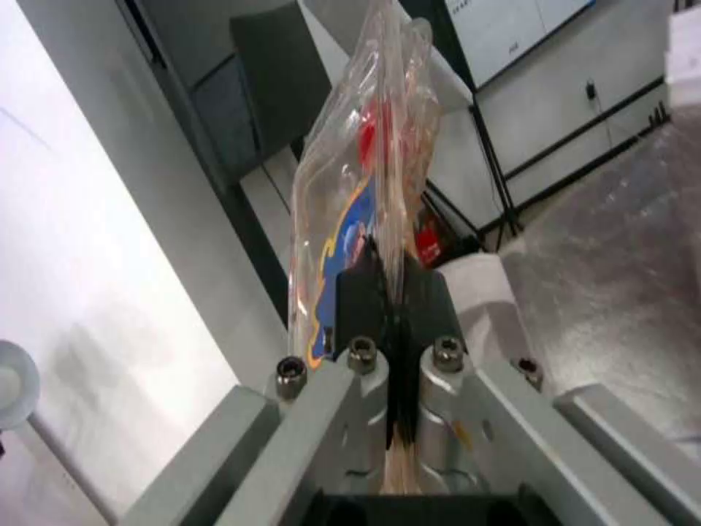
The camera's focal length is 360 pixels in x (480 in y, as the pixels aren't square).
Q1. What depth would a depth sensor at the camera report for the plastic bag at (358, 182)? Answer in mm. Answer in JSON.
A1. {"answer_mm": 141}

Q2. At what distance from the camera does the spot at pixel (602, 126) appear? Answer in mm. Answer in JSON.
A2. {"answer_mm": 2749}

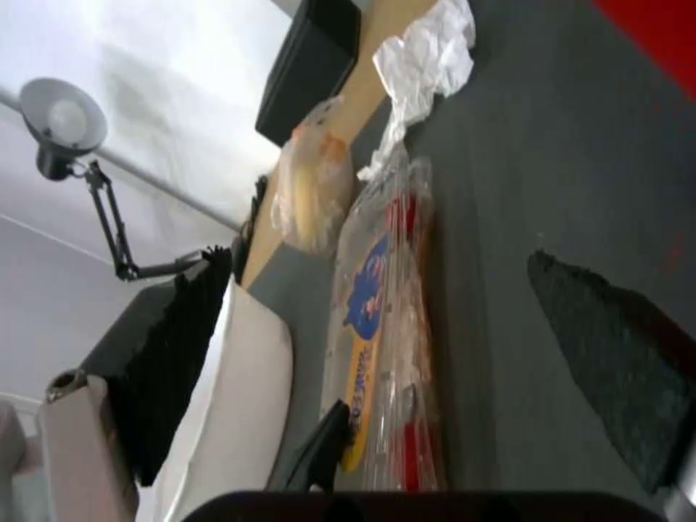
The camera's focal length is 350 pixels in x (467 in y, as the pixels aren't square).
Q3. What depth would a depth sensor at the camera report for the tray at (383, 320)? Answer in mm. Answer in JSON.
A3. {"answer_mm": 223}

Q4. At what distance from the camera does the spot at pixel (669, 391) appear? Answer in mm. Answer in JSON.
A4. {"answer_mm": 69}

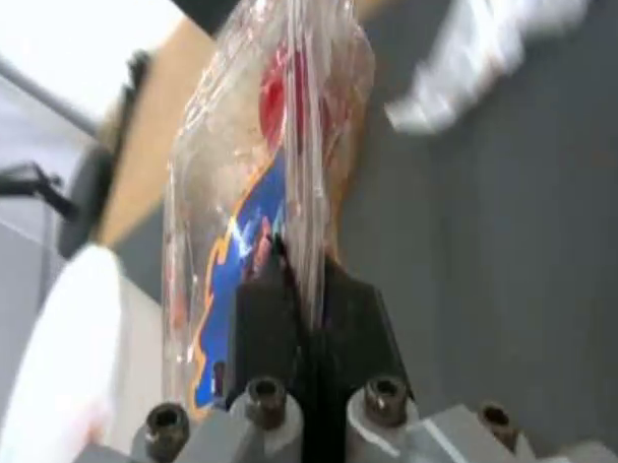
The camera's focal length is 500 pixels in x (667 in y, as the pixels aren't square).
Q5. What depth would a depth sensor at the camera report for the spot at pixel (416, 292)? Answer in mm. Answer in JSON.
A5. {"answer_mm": 231}

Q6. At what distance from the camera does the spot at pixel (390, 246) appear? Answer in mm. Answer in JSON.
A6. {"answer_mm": 251}

